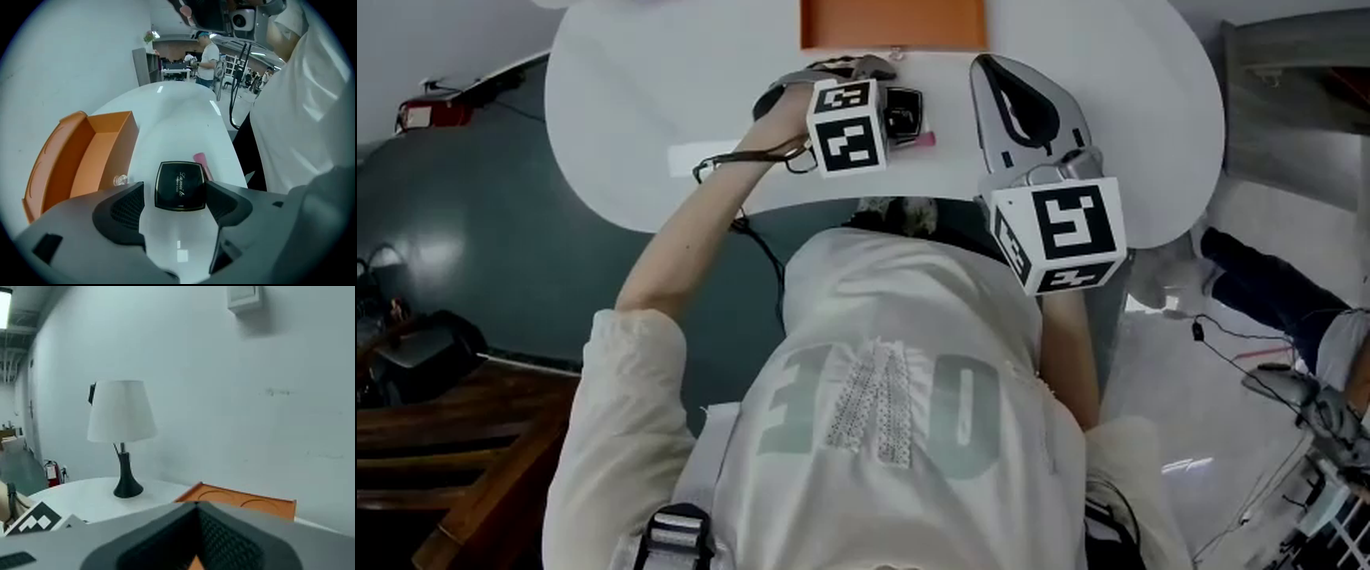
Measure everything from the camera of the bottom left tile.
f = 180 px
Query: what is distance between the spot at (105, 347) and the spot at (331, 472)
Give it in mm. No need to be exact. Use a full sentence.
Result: Going straight from the spot at (105, 347) to the spot at (331, 472) covers 1069 millimeters.
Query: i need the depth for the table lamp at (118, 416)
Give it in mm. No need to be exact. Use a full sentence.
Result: From where the picture was taken, the table lamp at (118, 416) is about 482 millimeters away.
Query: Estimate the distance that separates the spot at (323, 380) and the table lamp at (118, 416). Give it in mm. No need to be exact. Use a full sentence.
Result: The distance from the spot at (323, 380) to the table lamp at (118, 416) is 513 millimeters.
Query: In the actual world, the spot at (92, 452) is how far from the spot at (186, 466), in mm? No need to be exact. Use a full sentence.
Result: The Euclidean distance from the spot at (92, 452) to the spot at (186, 466) measures 782 millimeters.
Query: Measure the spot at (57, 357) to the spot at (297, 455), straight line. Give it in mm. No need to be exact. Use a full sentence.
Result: The direct distance between the spot at (57, 357) and the spot at (297, 455) works out to 1978 millimeters.
